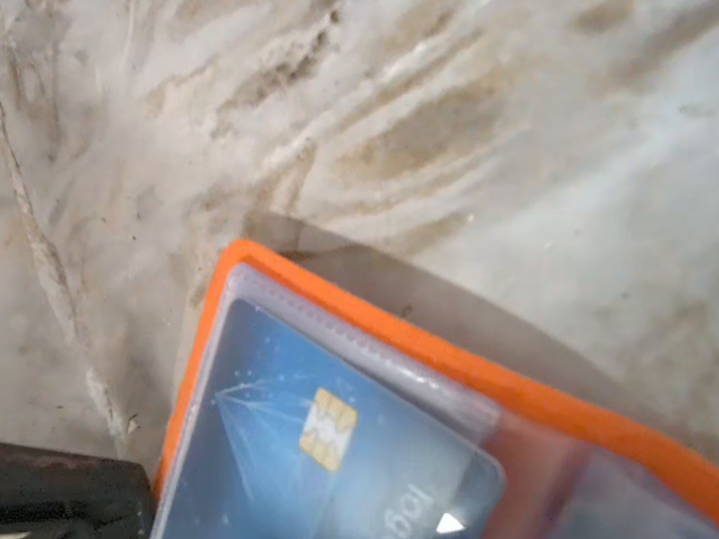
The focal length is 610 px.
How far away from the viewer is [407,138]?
0.10 m

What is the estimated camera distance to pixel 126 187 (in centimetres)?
13.7

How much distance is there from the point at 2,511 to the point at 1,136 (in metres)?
0.10

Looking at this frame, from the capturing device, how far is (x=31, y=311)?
15.4cm

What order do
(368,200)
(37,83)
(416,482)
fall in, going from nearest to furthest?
1. (416,482)
2. (368,200)
3. (37,83)

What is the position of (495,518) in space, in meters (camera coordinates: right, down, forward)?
(0.018, 0.032, 0.082)

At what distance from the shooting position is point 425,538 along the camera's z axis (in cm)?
8.4

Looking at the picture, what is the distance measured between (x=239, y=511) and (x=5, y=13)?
14.1 centimetres

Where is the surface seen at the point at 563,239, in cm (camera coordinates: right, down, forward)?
(2.8, -0.3, 9.3)

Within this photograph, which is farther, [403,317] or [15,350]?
[15,350]

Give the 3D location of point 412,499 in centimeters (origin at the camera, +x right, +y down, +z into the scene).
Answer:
(0.7, 3.1, 8.6)

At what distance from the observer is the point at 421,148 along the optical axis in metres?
0.10

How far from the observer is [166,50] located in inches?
5.16

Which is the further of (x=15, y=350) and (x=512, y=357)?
(x=15, y=350)

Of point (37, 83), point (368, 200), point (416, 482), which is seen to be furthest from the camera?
point (37, 83)

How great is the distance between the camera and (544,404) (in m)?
0.09

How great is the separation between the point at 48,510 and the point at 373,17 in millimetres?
102

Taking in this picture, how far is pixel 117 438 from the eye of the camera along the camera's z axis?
137 millimetres

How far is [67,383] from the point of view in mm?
146

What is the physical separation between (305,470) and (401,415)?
2.0 cm

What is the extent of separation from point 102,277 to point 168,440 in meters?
0.04

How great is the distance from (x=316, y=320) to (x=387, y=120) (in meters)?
0.03

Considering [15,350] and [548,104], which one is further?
[15,350]
